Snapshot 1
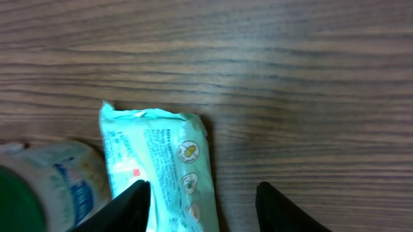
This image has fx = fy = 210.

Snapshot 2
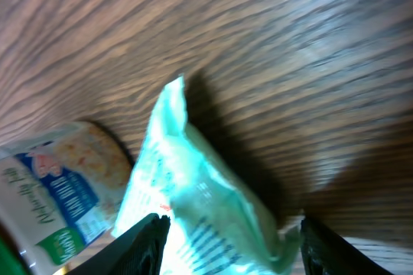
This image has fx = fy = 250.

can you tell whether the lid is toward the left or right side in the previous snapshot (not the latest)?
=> Left.
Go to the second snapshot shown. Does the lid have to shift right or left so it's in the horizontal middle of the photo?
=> Right.
